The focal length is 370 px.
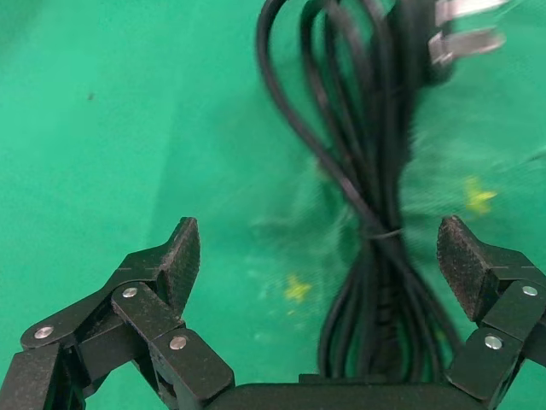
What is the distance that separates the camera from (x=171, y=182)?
20.5 centimetres

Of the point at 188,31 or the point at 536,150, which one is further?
the point at 188,31

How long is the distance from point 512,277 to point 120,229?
196 millimetres

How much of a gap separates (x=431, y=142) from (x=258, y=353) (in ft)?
0.459

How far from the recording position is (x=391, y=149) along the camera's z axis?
153 millimetres

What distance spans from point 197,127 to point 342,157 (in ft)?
0.261

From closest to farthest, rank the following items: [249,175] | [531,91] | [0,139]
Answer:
[531,91] → [249,175] → [0,139]

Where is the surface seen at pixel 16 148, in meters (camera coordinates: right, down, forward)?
(-0.156, -0.034, 0.235)

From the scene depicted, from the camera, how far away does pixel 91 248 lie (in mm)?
228

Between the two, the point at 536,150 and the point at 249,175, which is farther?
the point at 249,175

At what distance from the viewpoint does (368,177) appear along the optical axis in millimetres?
158

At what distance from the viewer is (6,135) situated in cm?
23.6

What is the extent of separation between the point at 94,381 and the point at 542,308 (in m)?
0.122

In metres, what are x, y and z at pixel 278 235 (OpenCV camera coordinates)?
(0.003, 0.016, 0.189)

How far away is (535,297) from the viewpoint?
0.315ft

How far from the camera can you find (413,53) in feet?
0.468

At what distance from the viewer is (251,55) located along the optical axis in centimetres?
18.2

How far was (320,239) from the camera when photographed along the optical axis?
183mm

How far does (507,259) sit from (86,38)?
229mm

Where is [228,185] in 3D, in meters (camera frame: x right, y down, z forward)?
(-0.023, -0.010, 0.195)

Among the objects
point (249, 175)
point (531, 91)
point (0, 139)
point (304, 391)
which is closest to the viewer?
point (304, 391)

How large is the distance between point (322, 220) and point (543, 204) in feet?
0.317
